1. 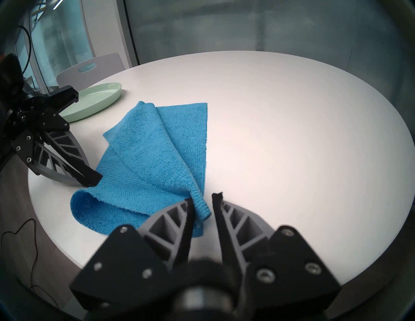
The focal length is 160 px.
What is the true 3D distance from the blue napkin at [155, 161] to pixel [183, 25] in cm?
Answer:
~104.9 cm
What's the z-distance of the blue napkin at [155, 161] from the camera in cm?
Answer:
~16.5 cm
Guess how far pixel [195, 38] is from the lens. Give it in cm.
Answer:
~87.4 cm
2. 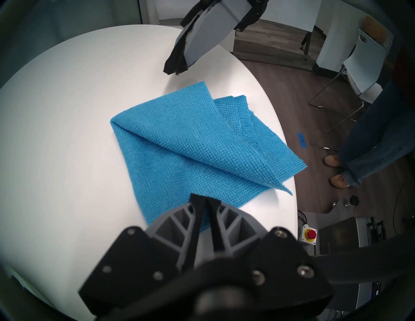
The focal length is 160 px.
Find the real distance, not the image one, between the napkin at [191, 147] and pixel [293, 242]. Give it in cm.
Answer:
~9.4 cm
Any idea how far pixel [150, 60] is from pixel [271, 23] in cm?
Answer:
~397.0 cm
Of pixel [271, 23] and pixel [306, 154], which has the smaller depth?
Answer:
Pixel [306, 154]
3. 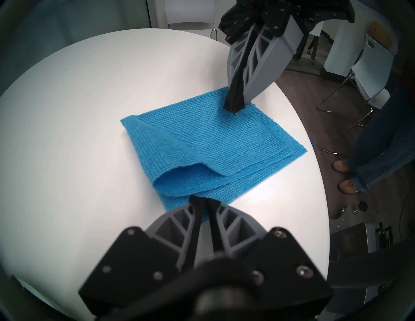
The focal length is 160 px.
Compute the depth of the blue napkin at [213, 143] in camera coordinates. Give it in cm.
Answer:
~15.9 cm
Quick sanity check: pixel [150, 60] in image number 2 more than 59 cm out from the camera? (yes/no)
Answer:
No
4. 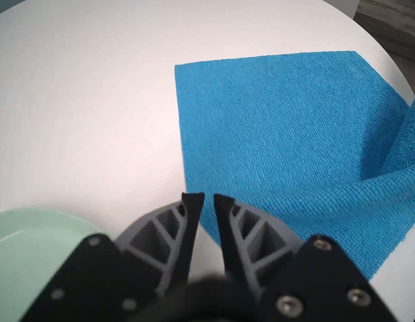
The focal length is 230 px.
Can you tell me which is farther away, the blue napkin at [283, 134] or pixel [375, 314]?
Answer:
The blue napkin at [283, 134]
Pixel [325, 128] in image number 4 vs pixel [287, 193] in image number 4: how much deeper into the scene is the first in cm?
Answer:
~4.6 cm
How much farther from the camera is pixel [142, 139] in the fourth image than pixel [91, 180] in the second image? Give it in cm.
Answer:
6.1 cm
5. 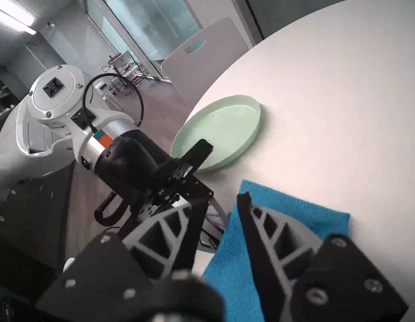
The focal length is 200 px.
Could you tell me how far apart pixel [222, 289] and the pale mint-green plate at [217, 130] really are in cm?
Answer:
~26.6 cm
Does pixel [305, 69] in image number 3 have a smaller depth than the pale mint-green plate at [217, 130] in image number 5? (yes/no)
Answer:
No
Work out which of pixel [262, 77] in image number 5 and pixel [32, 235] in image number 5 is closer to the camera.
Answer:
Pixel [262, 77] in image number 5
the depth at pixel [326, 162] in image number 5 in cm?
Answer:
~22.0 cm
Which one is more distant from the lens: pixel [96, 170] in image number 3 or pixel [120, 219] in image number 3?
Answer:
Pixel [96, 170] in image number 3
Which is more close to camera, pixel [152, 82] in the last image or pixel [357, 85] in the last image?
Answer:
Pixel [357, 85] in the last image
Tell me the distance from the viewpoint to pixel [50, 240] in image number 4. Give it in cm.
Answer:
~14.1 cm
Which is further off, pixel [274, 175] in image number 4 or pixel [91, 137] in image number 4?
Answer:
Pixel [91, 137] in image number 4
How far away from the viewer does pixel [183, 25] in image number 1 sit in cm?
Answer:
~84.7 cm
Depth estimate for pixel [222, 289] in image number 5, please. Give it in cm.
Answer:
~19.3 cm
